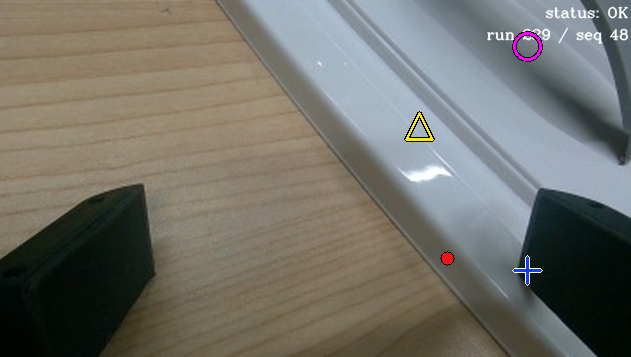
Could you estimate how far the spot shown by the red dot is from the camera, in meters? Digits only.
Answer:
0.110
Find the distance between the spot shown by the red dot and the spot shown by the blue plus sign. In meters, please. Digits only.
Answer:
0.024
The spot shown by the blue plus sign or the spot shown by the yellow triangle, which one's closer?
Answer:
spot shown by the blue plus sign
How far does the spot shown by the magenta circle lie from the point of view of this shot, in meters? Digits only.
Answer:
0.164
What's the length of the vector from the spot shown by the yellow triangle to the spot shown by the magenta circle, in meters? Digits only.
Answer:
0.074
